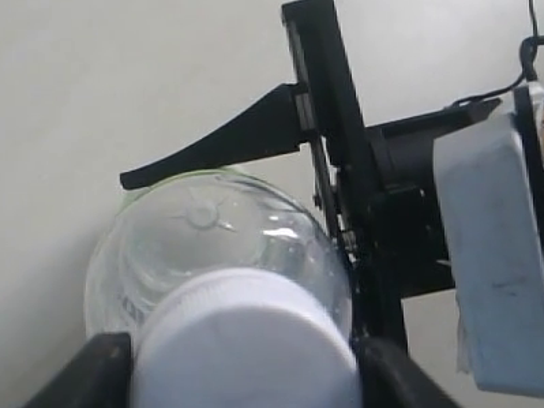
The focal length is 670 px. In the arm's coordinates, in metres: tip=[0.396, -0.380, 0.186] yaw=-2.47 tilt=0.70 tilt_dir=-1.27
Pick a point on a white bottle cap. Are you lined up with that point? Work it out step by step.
White bottle cap: at (248, 404)
Going straight down, the gripper lands at: (252, 386)
Error right in the image ~ -0.006 m
Error up in the image ~ -0.003 m
Image right, in the arm's axes = (cos(yaw), sin(yaw)) = (cos(-2.47), sin(-2.47)) = (-0.783, -0.622)
Image up, in the arm's axes = (-sin(yaw), cos(yaw)) = (0.622, -0.783)
Move = error right * image right + error up * image up = -0.006 * (-0.783, -0.622) + (-0.003) * (0.622, -0.783) = (0.003, 0.006) m
Goal = tip + move = (0.396, -0.380) + (0.003, 0.006) = (0.399, -0.374) m
Length of the move = sqrt(0.003**2 + 0.006**2) = 0.007 m
Lined up (within 0.02 m)? 0.007 < 0.02, so yes
